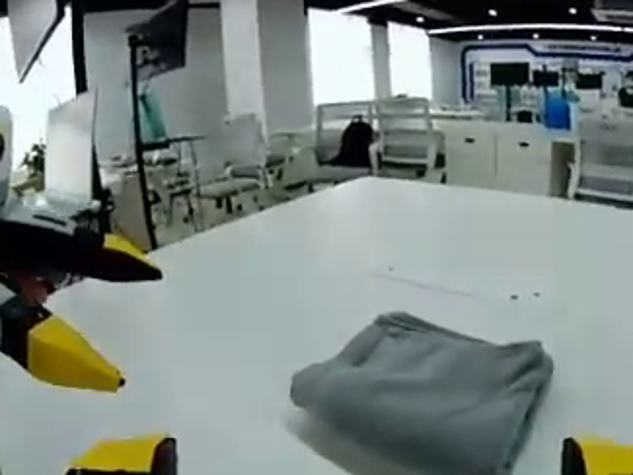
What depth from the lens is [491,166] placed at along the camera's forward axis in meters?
2.651

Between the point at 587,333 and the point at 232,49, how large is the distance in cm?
492.6

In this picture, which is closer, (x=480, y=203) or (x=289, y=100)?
(x=480, y=203)

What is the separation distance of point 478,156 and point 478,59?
4.405 meters

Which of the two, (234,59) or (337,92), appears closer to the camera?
(234,59)

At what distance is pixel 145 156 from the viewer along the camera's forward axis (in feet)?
8.346

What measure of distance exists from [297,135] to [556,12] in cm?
490.3

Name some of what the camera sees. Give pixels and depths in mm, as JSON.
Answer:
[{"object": "towel", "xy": [427, 394], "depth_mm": 299}]

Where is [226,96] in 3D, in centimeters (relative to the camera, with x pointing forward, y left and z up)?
(506.5, 118.1, 183.1)

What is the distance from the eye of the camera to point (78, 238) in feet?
0.814

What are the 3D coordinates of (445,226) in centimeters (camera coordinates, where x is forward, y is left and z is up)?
(80.2, -25.7, 2.3)

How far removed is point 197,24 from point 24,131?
259.7 cm

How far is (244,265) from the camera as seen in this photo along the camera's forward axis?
2.355 ft

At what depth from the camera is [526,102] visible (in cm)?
530.9

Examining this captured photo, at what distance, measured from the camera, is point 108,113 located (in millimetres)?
4251

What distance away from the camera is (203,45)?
4802 mm

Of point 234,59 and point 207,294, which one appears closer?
point 207,294

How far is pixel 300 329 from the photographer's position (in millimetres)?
497
